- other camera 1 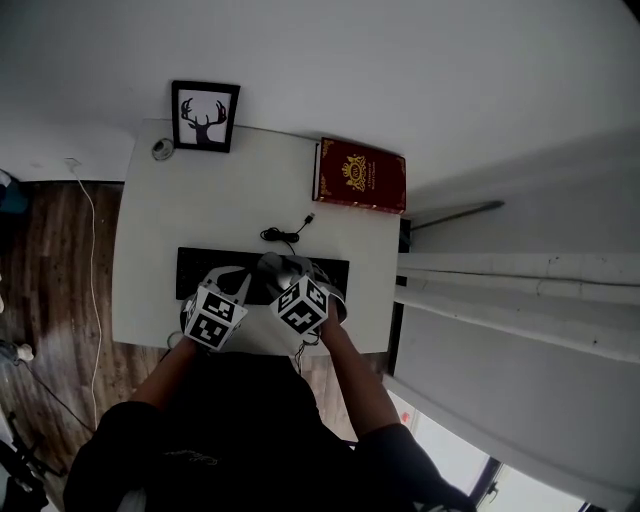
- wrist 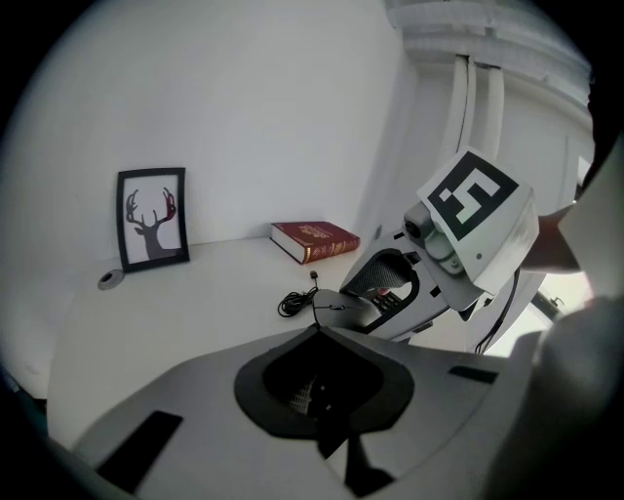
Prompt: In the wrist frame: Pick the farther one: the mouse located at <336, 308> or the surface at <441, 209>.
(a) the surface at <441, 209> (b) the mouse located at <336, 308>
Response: b

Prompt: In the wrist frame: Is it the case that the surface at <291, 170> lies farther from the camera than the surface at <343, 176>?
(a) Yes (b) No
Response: b

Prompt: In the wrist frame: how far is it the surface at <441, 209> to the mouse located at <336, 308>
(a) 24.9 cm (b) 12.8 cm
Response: b

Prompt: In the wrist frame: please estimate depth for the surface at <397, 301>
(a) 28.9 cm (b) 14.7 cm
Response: a

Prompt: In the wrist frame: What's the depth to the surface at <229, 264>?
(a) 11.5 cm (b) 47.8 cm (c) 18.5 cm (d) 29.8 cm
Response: d

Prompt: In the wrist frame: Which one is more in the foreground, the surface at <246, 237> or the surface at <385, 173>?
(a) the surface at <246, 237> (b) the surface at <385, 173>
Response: a

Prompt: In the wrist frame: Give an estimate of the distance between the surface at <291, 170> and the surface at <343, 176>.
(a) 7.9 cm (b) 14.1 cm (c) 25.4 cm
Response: c

